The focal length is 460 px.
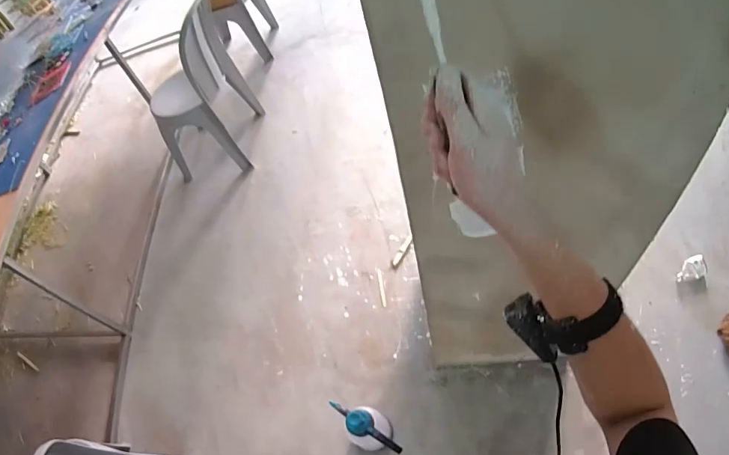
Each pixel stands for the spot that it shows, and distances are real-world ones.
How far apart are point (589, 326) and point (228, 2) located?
2689 mm

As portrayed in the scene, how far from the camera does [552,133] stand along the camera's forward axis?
56.9 cm

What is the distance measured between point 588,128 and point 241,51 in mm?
2675

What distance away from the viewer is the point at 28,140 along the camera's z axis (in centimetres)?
143.2

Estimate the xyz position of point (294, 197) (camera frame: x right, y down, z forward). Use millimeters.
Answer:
(-315, -136, 2065)

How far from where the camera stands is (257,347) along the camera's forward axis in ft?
5.733

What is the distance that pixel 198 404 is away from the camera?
64.16 inches

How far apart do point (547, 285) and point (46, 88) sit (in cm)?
213.0

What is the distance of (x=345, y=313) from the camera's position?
5.681ft

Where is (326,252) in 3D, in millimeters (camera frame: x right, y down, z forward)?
(-156, 103, 1887)

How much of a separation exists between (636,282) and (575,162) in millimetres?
1340

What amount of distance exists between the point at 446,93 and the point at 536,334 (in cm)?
23.9

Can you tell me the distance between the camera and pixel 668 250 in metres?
1.634

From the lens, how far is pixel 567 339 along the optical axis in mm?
364

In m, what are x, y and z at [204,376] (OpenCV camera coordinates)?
(-0.637, 0.580, 1.685)

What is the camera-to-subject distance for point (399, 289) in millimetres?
1744

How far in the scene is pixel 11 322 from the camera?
203.2 cm

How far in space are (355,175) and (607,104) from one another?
1648mm
